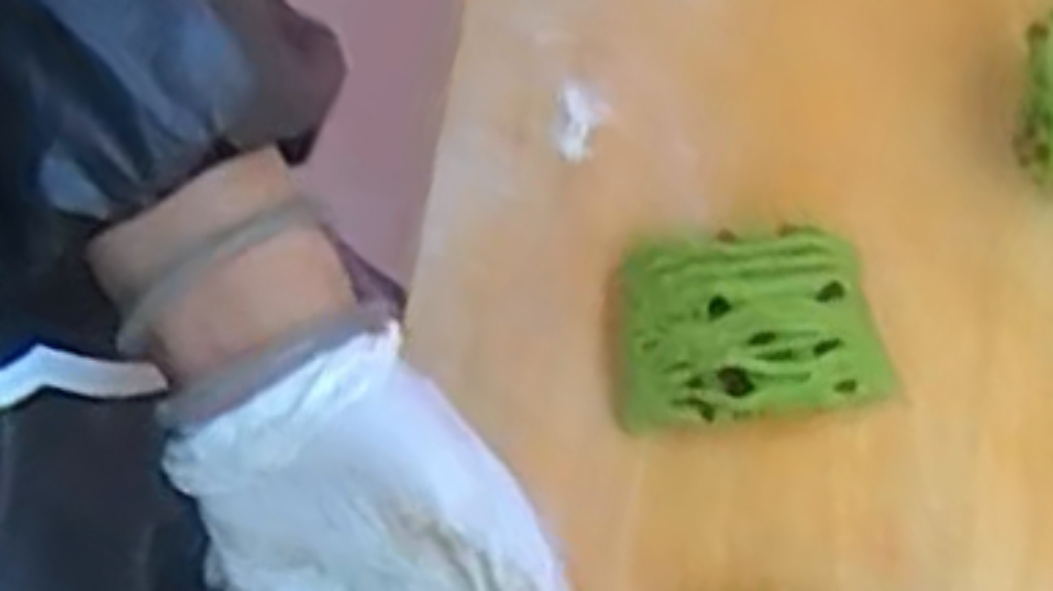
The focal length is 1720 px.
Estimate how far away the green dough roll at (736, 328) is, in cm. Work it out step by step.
Edge pixels: (610, 331), (880, 331)
True span ≈ 8.7 cm
Span in the image = 880 - 610 = 270 px
Distance from the camera = focal length × true span / span in the image = 1720 × 8.7 / 270 = 55.4 cm
